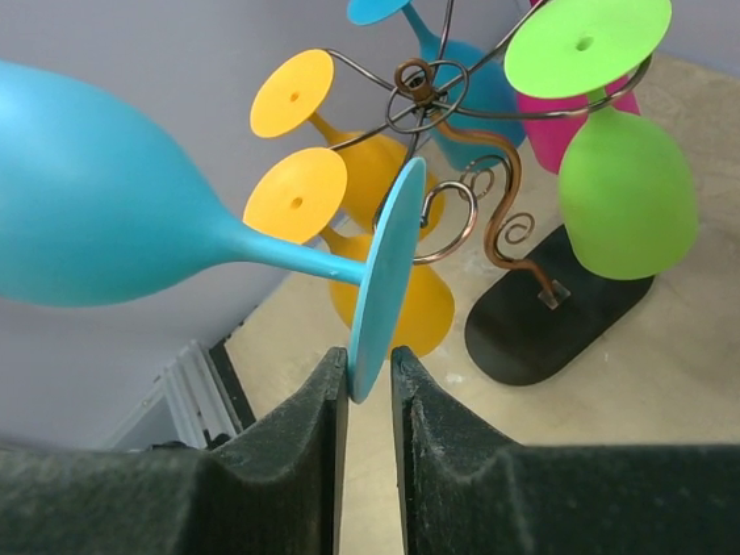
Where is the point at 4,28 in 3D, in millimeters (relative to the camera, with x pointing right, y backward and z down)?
(-365, -525, -249)

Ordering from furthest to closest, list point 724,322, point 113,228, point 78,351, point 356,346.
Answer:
point 78,351
point 724,322
point 113,228
point 356,346

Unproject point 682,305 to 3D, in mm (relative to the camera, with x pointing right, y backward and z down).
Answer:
(298, -484, 27)

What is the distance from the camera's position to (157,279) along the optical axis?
0.163 meters

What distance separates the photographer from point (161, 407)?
835 mm

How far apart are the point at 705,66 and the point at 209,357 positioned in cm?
78.7

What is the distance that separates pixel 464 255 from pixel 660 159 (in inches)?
14.26

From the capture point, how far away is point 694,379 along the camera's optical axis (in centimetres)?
44.9

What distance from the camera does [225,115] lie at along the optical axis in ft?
2.221

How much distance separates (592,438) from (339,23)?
1.915ft

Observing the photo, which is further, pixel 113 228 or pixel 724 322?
pixel 724 322

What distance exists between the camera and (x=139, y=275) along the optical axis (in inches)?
6.26

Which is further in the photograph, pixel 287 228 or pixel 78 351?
pixel 78 351

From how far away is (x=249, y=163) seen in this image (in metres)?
0.730

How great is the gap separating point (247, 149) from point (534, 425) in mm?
509

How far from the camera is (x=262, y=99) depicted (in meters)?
0.391

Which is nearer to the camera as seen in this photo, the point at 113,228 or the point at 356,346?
the point at 356,346

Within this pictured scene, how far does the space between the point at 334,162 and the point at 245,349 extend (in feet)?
1.780

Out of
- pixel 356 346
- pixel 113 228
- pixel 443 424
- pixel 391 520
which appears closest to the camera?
pixel 443 424

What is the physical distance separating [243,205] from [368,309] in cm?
66.6

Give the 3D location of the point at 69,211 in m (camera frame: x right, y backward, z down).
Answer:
(-0.084, -0.144, -0.018)

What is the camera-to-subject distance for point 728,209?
50.3 cm

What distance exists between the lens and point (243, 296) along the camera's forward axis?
0.850 meters
